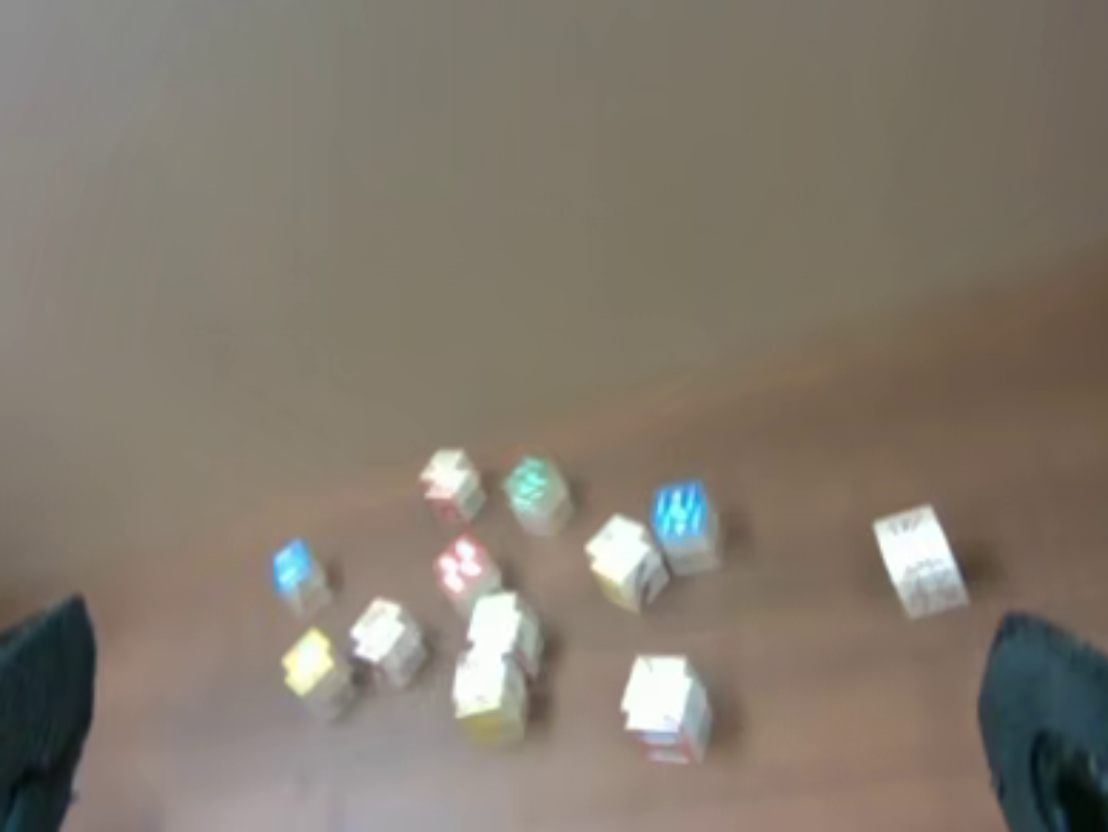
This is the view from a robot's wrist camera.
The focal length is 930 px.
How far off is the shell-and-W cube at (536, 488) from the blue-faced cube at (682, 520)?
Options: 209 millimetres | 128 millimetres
128 millimetres
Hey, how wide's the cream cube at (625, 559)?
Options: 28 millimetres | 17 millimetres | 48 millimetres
48 millimetres
